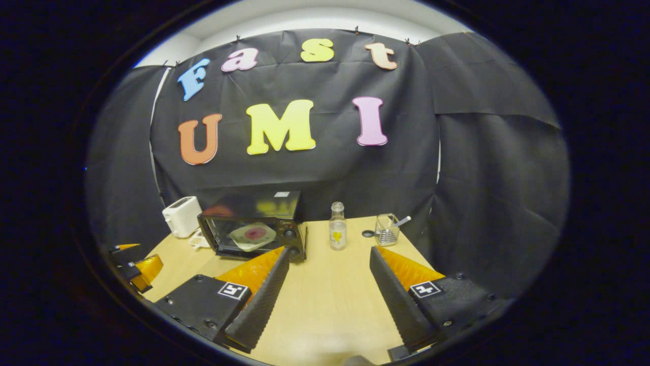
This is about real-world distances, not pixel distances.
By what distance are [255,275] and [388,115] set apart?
0.913 m

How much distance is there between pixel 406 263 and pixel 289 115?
0.821m

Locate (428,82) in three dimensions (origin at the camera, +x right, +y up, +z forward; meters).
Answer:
(0.676, 0.776, 0.670)

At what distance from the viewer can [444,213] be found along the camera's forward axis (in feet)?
2.608

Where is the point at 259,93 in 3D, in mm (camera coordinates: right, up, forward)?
(-350, 565, 671)

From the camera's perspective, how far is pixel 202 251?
45.5 centimetres

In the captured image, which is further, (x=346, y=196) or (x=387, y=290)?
(x=346, y=196)

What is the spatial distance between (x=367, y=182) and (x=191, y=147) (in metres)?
1.009

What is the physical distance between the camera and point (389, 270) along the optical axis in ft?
0.313

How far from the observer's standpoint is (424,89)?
2.265 feet

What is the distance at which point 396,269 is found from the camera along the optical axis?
0.098 meters

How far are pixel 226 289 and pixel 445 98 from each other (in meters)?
1.139

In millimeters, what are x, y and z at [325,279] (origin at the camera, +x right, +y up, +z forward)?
(-1, -301, 398)

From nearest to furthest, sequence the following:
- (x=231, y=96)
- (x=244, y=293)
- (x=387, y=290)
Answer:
(x=244, y=293), (x=387, y=290), (x=231, y=96)

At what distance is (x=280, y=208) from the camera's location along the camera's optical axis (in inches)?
18.67

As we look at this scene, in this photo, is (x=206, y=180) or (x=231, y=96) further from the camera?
(x=206, y=180)

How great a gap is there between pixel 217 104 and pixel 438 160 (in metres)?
1.335

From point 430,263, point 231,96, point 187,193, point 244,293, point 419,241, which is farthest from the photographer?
point 419,241

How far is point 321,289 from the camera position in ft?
1.173

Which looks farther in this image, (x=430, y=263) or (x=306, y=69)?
(x=430, y=263)

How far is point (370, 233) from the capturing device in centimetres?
62.0

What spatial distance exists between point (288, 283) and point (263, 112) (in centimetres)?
84.4

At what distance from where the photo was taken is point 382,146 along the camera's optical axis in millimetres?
795
